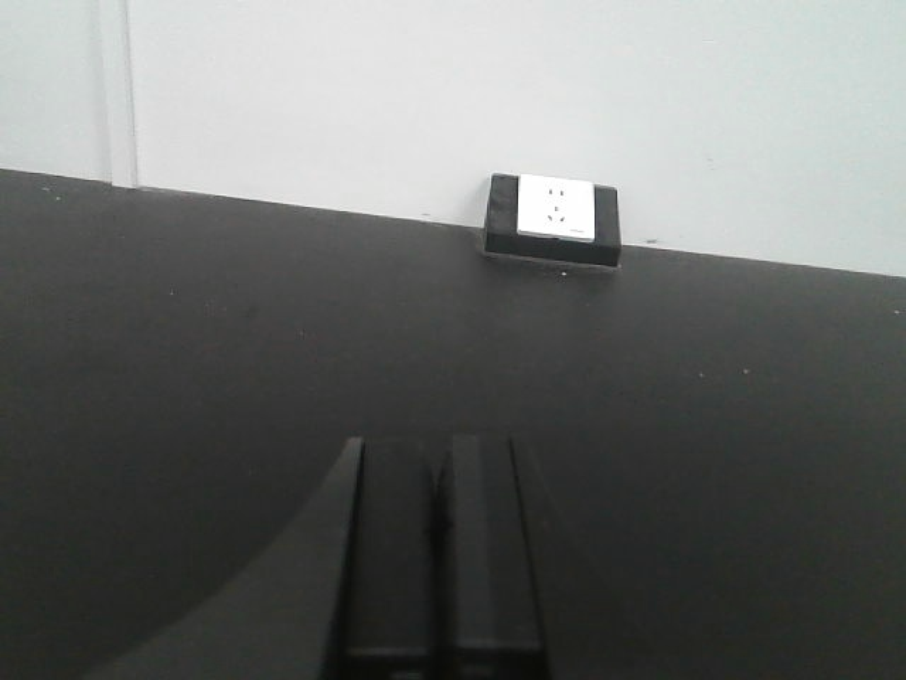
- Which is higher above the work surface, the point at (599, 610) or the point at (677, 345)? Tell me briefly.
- Of the point at (599, 610) and the point at (677, 345), the point at (599, 610) is higher.
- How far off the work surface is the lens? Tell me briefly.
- The lens's height over the work surface is 10.0 in.
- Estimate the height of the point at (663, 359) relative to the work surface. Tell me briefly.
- Measured up from the work surface, the point at (663, 359) is at 0.0 in.
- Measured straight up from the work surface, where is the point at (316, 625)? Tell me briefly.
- Measured up from the work surface, the point at (316, 625) is at 7.6 in.
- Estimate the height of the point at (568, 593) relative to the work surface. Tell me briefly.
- The point at (568, 593) is 7.6 in above the work surface.
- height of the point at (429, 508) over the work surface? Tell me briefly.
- Relative to the work surface, the height of the point at (429, 508) is 7.4 in.
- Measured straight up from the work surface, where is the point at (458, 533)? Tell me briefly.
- The point at (458, 533) is 7.4 in above the work surface.
